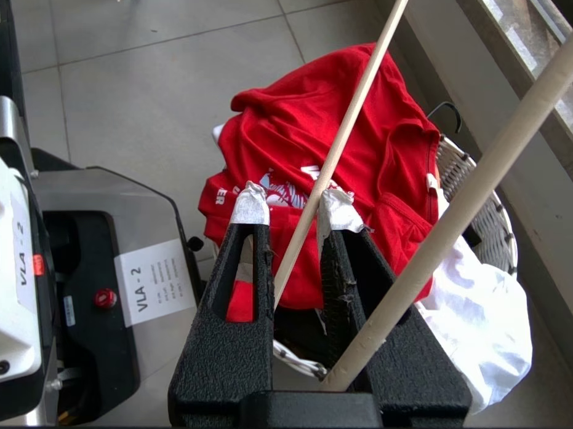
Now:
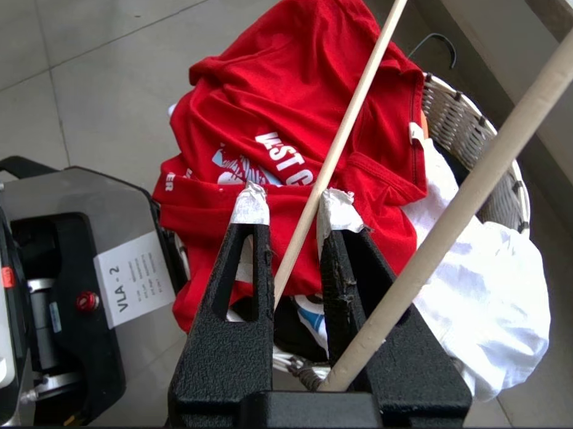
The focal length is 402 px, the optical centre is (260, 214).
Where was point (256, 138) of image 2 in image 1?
[302, 168]
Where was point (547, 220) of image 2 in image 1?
hidden
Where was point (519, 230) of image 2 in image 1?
[509, 273]
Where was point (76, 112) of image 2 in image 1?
[82, 111]
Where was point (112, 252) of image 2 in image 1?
[135, 254]
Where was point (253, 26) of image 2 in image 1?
[300, 70]
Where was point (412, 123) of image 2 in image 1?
[429, 175]
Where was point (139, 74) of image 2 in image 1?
[150, 86]
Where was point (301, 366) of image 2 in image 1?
[325, 371]
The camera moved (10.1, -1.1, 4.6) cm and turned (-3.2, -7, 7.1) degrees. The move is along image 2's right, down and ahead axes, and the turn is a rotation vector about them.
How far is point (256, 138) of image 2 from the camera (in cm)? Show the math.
Same point in image 1: (302, 168)
Lens distortion: small
Corrected for the turn = (302, 168) rotated by (3.2, 7, -7.1) degrees = (345, 136)
Shift in x = 345 − 256 = 89 px
Pixels from centre = 345 − 260 = 85 px
Depth = (focal length × move right − pixels from centre × move ahead) ÷ shift = (402 × 10.1 − 85 × 4.6) ÷ 89 = (4060.2 − 391) ÷ 89 = 3669.2 ÷ 89 = 41.2 cm
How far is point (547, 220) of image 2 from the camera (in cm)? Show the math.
Same point in image 1: hidden, so can't triangulate
Estimated depth ≈ 69.5 cm
